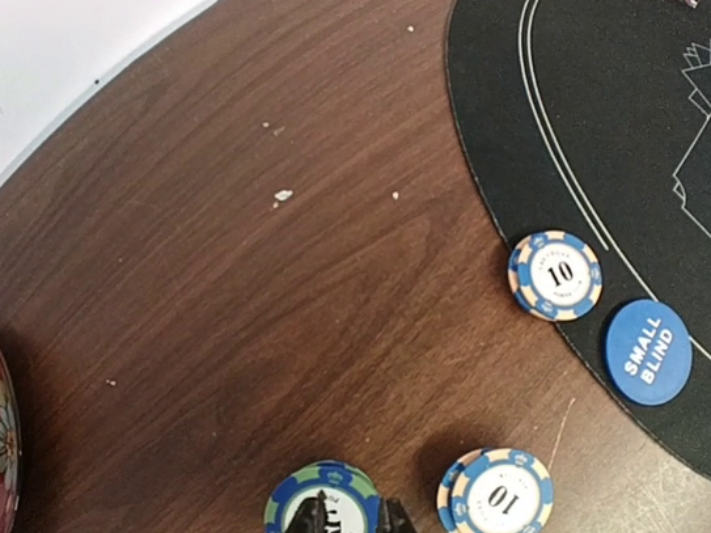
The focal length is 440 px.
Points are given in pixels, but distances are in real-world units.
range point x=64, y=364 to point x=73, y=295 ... 39 millimeters
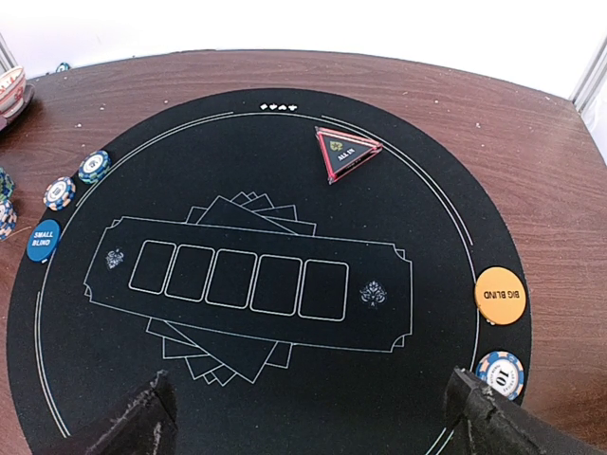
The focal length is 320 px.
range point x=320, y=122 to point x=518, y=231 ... 228 millimeters
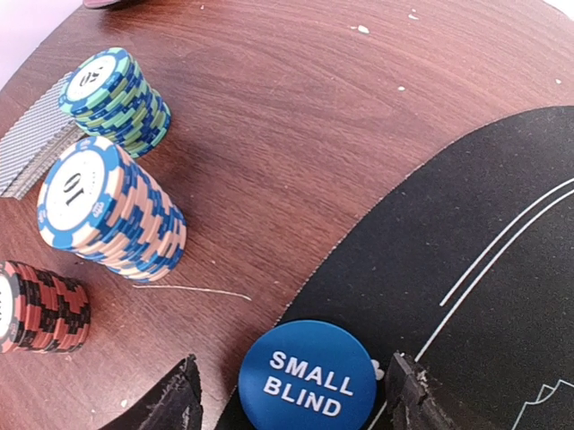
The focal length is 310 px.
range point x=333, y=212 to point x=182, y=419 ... 94 millimeters
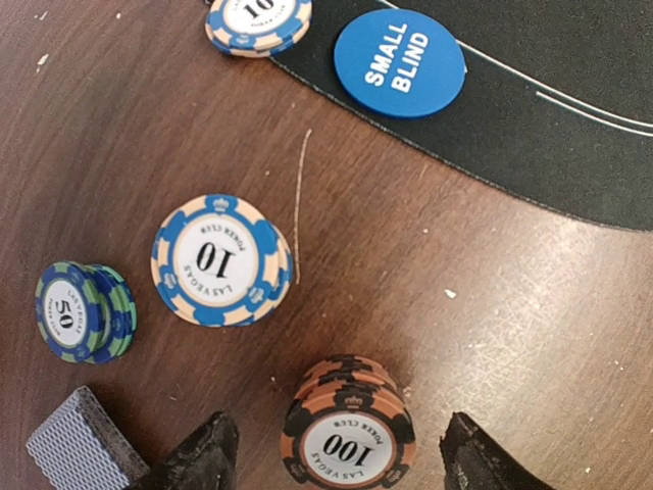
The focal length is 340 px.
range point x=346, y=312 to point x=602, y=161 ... 125 millimeters
